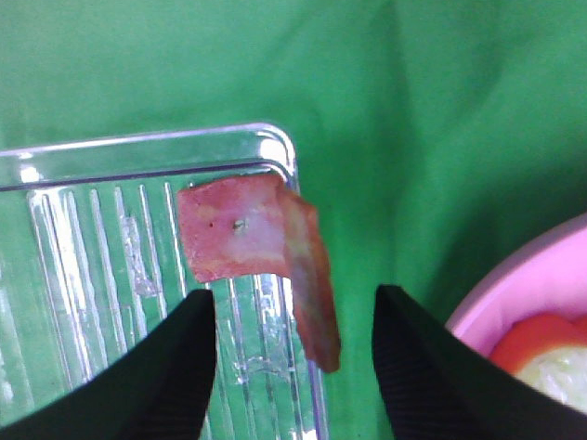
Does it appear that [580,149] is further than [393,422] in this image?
Yes

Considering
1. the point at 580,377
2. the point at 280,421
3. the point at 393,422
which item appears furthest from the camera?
the point at 280,421

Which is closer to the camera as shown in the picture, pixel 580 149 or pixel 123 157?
pixel 580 149

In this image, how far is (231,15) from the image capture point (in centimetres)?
17.8

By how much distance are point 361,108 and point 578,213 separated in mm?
93

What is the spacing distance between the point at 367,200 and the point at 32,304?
0.532ft

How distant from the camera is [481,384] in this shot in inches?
2.96

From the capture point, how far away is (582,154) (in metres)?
0.174

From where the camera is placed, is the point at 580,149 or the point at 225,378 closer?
the point at 580,149

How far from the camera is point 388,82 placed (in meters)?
0.177

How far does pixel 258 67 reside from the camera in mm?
181

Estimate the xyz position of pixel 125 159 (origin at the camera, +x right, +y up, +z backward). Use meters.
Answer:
(-0.072, 0.026, -0.196)

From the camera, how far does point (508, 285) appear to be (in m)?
0.158

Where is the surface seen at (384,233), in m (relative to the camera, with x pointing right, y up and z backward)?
(0.038, -0.006, -0.190)

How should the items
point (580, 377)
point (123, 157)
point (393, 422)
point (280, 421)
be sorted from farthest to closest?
point (280, 421) > point (123, 157) > point (580, 377) > point (393, 422)

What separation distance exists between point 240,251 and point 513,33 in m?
0.136

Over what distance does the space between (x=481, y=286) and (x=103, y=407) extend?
13.9cm

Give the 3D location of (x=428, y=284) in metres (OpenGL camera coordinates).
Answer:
(0.056, -0.027, -0.192)

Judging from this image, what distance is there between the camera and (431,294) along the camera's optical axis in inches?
7.59

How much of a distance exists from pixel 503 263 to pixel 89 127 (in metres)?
0.174

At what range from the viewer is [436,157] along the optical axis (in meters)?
0.180

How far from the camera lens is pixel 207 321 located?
10.9 centimetres

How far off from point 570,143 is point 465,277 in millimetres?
64
